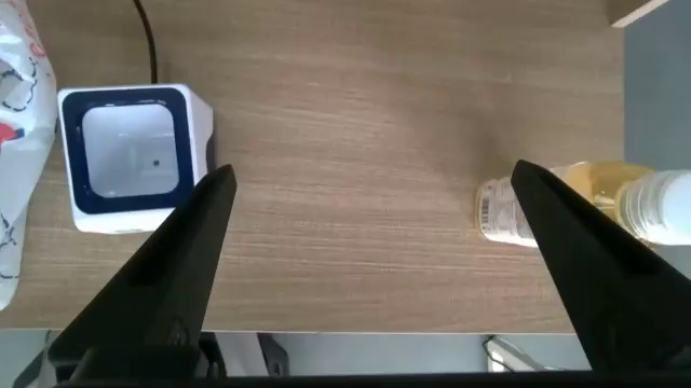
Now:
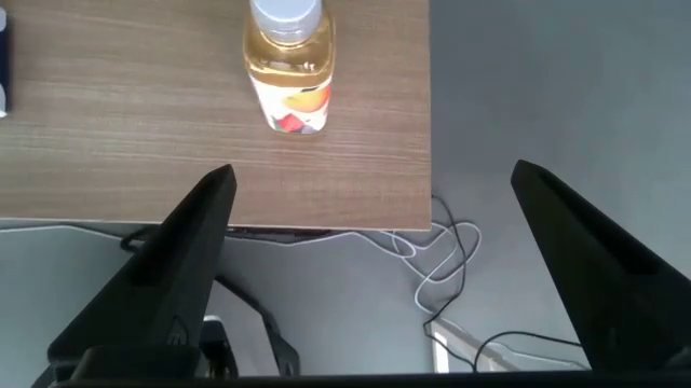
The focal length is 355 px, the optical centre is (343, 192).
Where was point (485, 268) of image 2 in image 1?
hidden
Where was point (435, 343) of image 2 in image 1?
[490, 359]
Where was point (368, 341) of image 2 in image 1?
[426, 357]
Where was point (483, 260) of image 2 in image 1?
hidden
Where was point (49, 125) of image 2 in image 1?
[256, 231]
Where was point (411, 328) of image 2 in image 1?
[468, 345]
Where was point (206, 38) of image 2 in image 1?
[409, 133]
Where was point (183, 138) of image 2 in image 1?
[391, 244]
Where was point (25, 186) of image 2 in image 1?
[238, 299]
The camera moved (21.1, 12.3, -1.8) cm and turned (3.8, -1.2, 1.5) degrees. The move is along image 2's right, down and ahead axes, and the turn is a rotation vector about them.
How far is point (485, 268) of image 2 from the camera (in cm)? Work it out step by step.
Match in image 1: hidden, so can't triangulate
Depth by eye: about 109.6 cm
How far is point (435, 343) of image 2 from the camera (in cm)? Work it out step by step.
Match in image 1: (490, 359)
Lens distortion: small
With the camera's turn undone = (490, 359) rotated by (-3.8, 1.2, -1.5) degrees = (509, 386)
Shift in x = 509 - 435 = 74 px
Pixels from centre = 509 - 343 = 166 px
Depth = (focal length * move right - pixels from centre * move ahead) / shift = (355 * 21.1 - 166 * (-1.8)) / 74 = (7490.5 - (-298.8)) / 74 = 7789.3 / 74 = 105.3 cm
